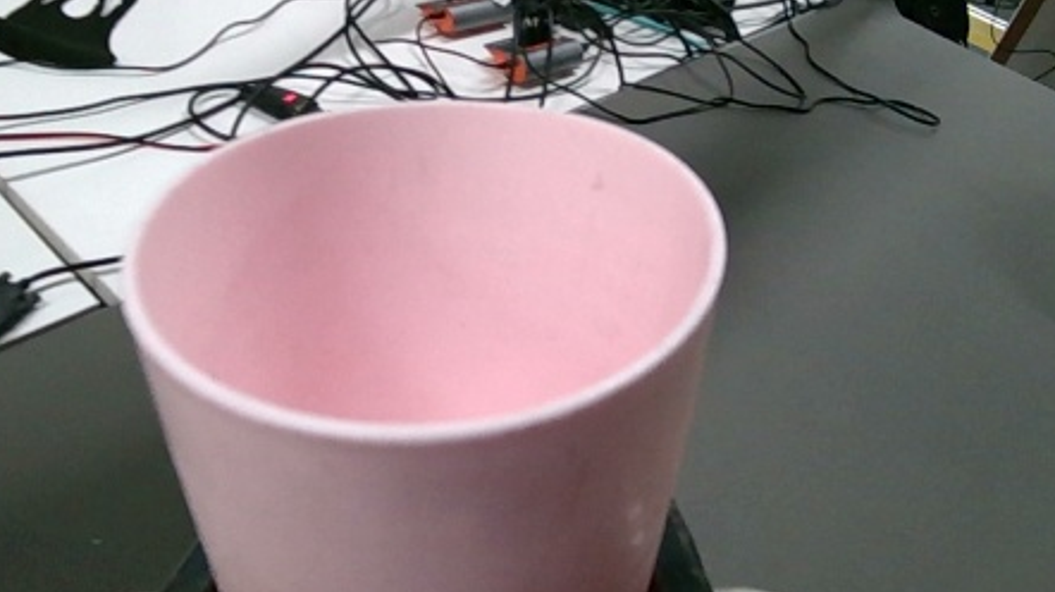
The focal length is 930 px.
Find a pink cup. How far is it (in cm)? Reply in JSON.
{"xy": [421, 321], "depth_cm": 15.0}
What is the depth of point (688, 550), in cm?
13.6
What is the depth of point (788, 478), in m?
0.602
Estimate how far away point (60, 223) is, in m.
0.660
